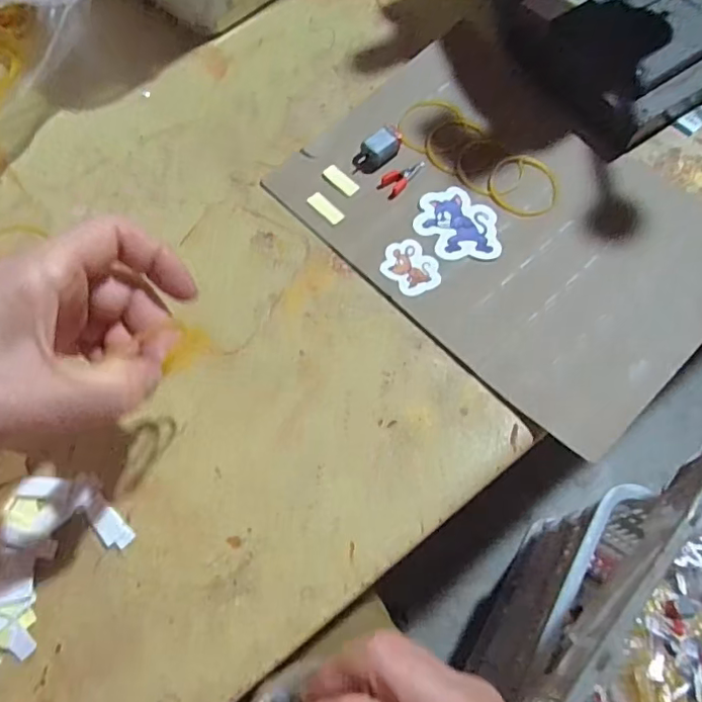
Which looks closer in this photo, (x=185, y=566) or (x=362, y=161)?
(x=185, y=566)

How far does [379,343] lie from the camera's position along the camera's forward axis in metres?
0.357

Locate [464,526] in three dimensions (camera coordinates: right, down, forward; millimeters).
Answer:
(207, 319, 1037)

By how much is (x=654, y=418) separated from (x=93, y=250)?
1074 millimetres

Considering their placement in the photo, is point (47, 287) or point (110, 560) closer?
point (47, 287)

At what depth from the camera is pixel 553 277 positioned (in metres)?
0.365

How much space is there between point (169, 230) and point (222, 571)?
22.2 cm

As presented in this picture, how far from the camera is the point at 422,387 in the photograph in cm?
34.6

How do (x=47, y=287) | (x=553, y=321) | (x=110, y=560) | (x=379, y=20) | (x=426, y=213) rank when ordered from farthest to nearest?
1. (x=379, y=20)
2. (x=426, y=213)
3. (x=553, y=321)
4. (x=110, y=560)
5. (x=47, y=287)

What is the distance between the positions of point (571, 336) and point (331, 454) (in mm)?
163

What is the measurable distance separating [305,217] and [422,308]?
10.3 centimetres

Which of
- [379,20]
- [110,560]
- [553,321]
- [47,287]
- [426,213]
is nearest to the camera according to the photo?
[47,287]

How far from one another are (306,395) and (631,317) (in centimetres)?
20.3

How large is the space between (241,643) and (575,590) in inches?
20.86

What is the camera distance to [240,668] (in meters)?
0.285

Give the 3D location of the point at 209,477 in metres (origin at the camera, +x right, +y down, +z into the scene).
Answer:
(-0.080, 0.072, 0.323)

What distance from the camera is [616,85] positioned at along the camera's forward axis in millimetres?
397

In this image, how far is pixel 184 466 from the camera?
1.069ft

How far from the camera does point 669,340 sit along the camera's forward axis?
0.342 meters

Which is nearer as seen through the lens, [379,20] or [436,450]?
[436,450]

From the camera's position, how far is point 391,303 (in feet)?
1.203

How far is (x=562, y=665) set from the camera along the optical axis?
633 millimetres

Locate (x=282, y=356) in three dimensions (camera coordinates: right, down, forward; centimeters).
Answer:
(-4.2, 0.3, 35.3)
